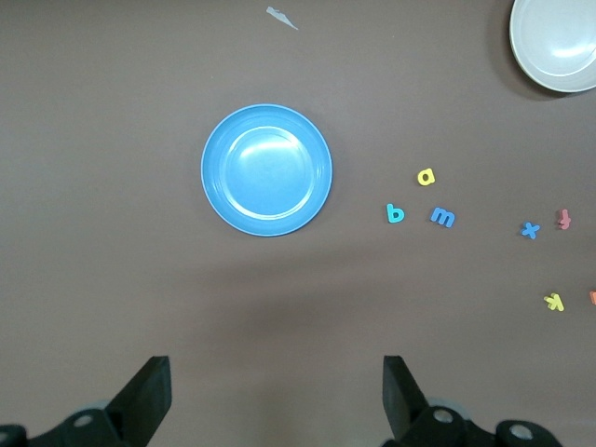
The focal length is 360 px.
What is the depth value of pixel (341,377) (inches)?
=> I'd say 24.4 in.
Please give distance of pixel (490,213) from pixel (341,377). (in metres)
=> Just about 0.371 m.
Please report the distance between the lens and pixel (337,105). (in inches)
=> Depth: 22.0 in.
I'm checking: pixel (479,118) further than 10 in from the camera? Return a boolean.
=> True
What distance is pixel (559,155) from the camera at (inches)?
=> Looks like 22.7 in.
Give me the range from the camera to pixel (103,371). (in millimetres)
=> Maybe 608 mm.
